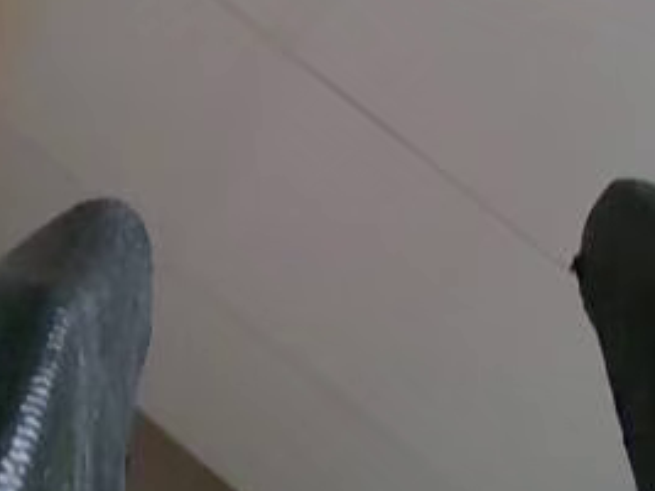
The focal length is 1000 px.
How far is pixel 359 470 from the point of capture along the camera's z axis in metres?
0.907

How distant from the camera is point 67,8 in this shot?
0.741 metres

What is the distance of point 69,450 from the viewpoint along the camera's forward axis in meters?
0.070

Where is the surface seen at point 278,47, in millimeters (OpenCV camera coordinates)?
(-33, -133, 661)

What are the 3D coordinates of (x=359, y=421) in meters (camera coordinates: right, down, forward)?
(0.026, 0.147, 0.864)

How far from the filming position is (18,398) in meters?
0.064

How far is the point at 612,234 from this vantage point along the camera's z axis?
100 mm

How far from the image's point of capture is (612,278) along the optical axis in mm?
98

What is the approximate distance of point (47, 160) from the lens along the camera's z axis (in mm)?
849

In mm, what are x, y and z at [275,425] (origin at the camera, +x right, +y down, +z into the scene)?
(-47, 159, 906)

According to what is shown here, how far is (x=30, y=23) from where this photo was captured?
2.515 feet

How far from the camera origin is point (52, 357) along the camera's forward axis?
67 millimetres
